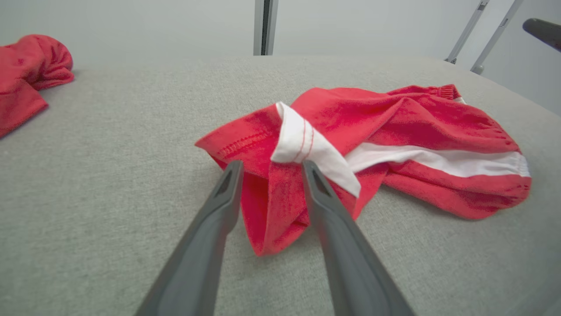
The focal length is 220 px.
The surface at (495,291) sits 15 centimetres from the camera.
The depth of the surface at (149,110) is 24 centimetres.
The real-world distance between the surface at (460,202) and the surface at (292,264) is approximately 16 centimetres.
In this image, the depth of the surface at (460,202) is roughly 19 centimetres.
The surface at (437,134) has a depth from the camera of 18 centimetres.
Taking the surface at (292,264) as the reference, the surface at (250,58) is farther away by 24 centimetres.
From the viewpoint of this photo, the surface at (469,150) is 18 centimetres away.
